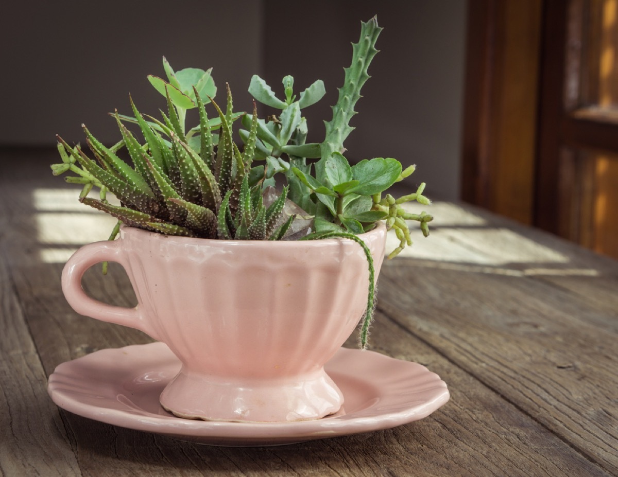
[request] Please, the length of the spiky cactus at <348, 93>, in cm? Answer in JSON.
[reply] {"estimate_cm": 6.7}
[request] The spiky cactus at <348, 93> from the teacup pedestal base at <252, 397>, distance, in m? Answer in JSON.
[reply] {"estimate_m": 0.125}
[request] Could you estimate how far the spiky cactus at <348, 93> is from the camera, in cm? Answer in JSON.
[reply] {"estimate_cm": 47.9}
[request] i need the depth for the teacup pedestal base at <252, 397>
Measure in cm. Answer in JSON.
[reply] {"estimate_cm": 47.0}
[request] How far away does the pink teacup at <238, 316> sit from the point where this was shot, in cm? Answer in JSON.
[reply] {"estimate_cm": 45.1}
